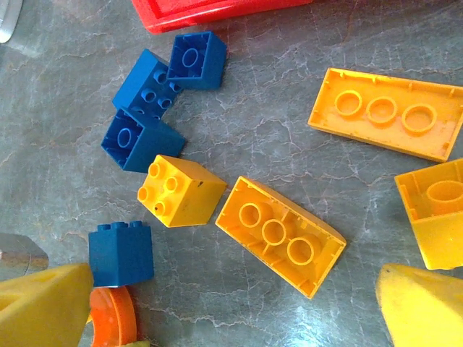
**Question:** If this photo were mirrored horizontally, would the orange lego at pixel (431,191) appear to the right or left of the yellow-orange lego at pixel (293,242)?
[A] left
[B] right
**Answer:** A

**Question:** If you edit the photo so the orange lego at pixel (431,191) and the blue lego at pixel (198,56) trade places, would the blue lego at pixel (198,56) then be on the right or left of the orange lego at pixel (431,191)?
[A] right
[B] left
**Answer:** A

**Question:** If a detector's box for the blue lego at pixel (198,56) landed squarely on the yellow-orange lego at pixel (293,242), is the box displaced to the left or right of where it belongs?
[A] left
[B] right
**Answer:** B

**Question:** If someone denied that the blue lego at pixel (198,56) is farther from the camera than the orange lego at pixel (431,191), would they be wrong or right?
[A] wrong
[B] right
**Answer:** A

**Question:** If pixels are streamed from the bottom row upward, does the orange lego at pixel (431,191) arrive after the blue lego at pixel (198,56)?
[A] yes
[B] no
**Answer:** B

